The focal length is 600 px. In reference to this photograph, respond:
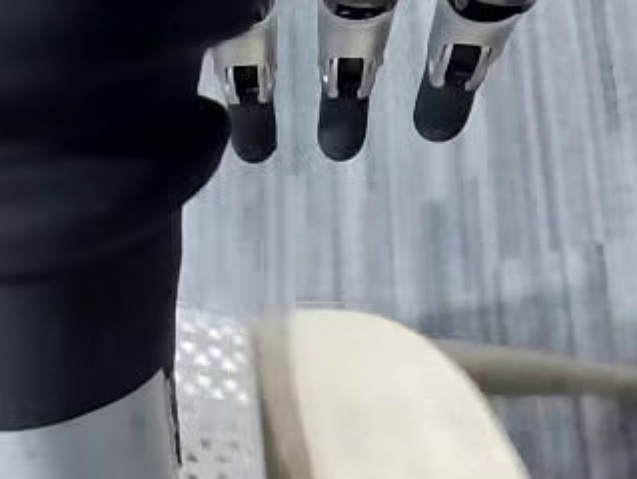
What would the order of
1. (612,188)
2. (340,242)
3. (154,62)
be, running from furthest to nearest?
1. (340,242)
2. (612,188)
3. (154,62)

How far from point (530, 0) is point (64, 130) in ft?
0.32

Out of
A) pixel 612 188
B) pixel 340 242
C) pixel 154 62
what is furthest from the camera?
pixel 340 242

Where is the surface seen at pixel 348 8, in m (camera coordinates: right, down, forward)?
(0.007, -0.054, 0.149)

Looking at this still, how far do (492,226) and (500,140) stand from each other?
4.34 inches

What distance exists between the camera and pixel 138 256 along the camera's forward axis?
2.36 inches

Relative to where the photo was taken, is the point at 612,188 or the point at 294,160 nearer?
the point at 612,188

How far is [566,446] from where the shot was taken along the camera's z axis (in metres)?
0.65

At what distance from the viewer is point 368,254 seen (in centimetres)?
83.9

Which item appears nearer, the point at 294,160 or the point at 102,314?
the point at 102,314

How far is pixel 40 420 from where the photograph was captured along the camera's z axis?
0.06 meters

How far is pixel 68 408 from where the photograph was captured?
0.06 m

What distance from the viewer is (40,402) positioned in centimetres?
5.9

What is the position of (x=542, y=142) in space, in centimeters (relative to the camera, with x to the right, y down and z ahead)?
(26.0, -11.1, 74.0)

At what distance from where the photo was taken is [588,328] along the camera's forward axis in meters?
0.65

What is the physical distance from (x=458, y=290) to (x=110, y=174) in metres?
0.73

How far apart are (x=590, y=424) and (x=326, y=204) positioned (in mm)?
451

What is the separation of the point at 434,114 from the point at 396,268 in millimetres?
637

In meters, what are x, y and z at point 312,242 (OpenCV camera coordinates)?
(-0.010, 0.005, 0.899)

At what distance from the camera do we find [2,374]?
0.187 ft

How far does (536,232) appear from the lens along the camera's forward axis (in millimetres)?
711

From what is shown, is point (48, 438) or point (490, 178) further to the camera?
point (490, 178)

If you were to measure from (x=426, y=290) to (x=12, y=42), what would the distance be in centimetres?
75.4
